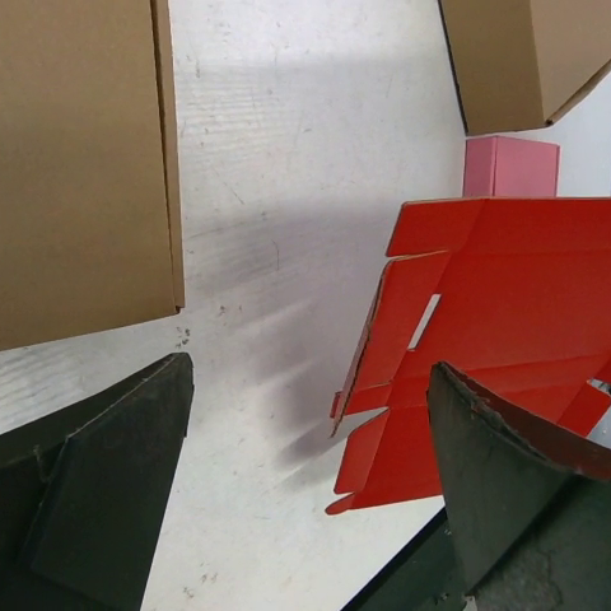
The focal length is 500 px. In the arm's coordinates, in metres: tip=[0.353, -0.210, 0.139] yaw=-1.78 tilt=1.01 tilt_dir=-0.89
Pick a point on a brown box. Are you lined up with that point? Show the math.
Brown box: at (528, 57)
Spot straight below the gripper: (131, 314)
Error right in the image ≈ 0.260 m
Error up in the image ≈ 0.157 m
Image right, in the arm's axes = (cos(yaw), sin(yaw)) = (cos(-1.78), sin(-1.78)) = (-0.208, -0.978)
Image up, in the arm's axes = (-sin(yaw), cos(yaw)) = (0.978, -0.208)
Move = error right × image right + error up × image up = 0.260 × (-0.208, -0.978) + 0.157 × (0.978, -0.208) = (0.099, -0.287) m
Goal = tip + move = (0.353, -0.210) + (0.099, -0.287) = (0.452, -0.497) m
Distance to move = √(0.099² + (-0.287)²) = 0.304 m
Lined up (within 0.02 m)? 0.304 ≥ 0.02, so no
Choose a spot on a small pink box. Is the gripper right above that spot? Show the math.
Small pink box: at (507, 166)
Spot straight below the gripper: (131, 314)
Error right in the image ≈ 0.304 m
Error up in the image ≈ 0.091 m
Image right, in the arm's axes = (cos(yaw), sin(yaw)) = (cos(-1.78), sin(-1.78)) = (-0.208, -0.978)
Image up, in the arm's axes = (-sin(yaw), cos(yaw)) = (0.978, -0.208)
Move = error right × image right + error up × image up = 0.304 × (-0.208, -0.978) + 0.091 × (0.978, -0.208) = (0.026, -0.316) m
Goal = tip + move = (0.353, -0.210) + (0.026, -0.316) = (0.379, -0.526) m
Distance to move = √(0.026² + (-0.316)²) = 0.317 m
Lined up (within 0.02 m)? 0.317 ≥ 0.02, so no
